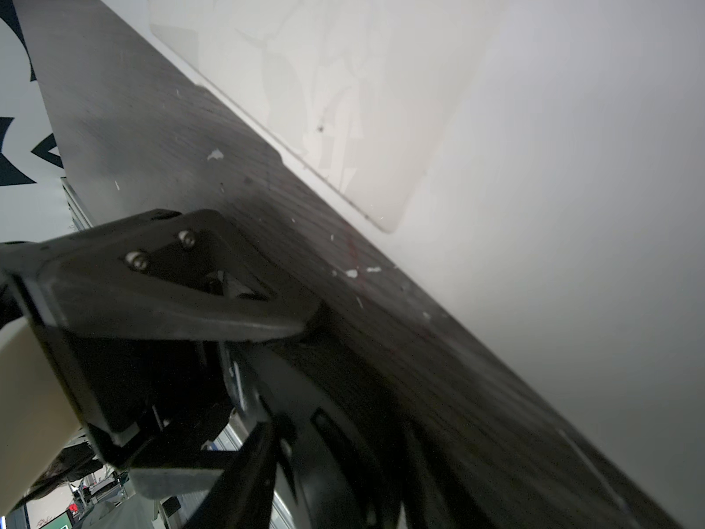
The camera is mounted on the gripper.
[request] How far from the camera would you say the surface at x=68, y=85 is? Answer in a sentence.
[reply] The z-distance from the camera to the surface at x=68, y=85 is 28.2 centimeters.
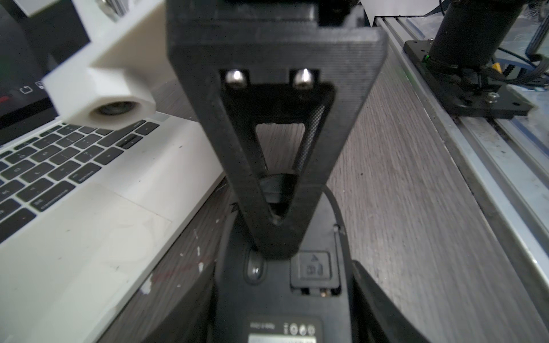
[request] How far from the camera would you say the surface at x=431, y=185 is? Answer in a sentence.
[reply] The z-distance from the camera to the surface at x=431, y=185 is 14.1 centimeters.
